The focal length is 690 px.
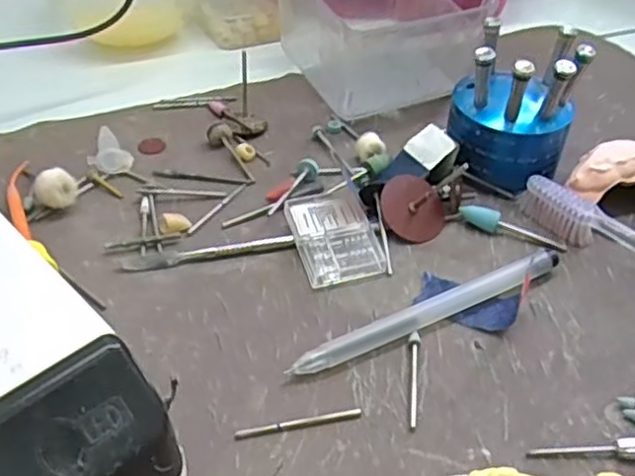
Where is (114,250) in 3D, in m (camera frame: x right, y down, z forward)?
(-0.087, 0.005, 0.299)

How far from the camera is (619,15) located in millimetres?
551

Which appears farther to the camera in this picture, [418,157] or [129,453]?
[418,157]

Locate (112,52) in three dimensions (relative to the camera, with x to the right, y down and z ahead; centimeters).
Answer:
(-12.8, -11.6, 43.5)

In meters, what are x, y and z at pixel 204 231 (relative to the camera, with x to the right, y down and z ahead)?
(-0.050, -0.003, 0.311)

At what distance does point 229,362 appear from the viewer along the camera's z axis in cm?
25.9

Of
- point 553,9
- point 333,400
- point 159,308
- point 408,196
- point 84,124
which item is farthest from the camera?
point 553,9

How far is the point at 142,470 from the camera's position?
178mm

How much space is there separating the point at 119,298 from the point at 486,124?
0.605 ft

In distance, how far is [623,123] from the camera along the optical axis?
39.1 centimetres

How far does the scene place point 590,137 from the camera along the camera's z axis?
38.7 centimetres

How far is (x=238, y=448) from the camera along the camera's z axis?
0.233 m

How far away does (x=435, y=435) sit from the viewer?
239 millimetres

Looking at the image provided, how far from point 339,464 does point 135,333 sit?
0.312 feet

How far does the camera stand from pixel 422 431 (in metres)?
0.240

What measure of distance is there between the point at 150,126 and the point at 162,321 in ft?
0.450

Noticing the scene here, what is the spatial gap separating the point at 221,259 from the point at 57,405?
136 millimetres

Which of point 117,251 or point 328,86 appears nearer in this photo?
point 117,251

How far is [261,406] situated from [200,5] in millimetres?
300

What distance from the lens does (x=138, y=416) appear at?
178mm

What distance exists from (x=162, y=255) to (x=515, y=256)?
0.156 m

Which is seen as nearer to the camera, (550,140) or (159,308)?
(159,308)

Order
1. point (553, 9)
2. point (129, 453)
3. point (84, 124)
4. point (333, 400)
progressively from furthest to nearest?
point (553, 9) > point (84, 124) > point (333, 400) > point (129, 453)
